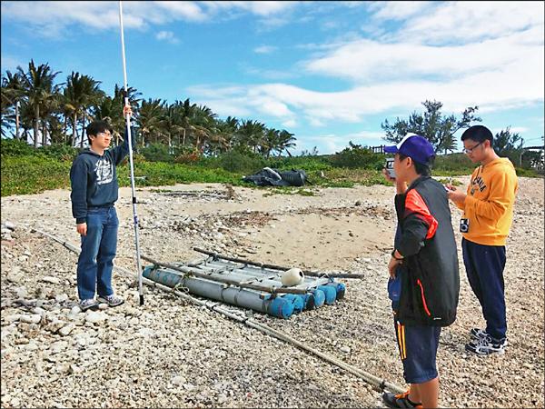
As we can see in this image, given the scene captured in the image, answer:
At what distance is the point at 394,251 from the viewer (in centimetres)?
246

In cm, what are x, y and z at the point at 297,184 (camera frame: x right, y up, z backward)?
(97, 79, -1792)

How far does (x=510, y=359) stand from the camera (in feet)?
12.4

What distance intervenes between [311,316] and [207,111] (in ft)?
152

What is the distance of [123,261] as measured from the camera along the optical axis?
6.23 meters

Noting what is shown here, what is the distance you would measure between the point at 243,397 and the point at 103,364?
3.60ft

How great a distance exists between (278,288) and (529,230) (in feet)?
28.3

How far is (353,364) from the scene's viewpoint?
359 cm

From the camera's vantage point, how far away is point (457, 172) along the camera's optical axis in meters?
27.0

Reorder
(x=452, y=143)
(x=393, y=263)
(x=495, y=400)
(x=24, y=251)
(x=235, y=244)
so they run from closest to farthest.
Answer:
(x=393, y=263)
(x=495, y=400)
(x=24, y=251)
(x=235, y=244)
(x=452, y=143)

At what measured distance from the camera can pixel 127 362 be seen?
3383 millimetres

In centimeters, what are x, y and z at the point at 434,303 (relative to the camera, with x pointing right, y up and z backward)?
(84, -51, -239)

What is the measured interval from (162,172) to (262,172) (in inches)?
178

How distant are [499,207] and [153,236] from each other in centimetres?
556

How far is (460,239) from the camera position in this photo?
9.71 meters

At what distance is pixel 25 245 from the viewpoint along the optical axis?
585 centimetres

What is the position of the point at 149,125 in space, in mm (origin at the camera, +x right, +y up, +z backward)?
(-11300, 7214, -42531)

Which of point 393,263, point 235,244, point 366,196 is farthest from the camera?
point 366,196

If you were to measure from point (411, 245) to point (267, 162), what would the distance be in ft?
89.9

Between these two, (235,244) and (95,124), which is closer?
(95,124)

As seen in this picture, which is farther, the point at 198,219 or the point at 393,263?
the point at 198,219

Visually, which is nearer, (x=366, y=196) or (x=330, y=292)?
(x=330, y=292)

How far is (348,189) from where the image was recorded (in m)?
17.2
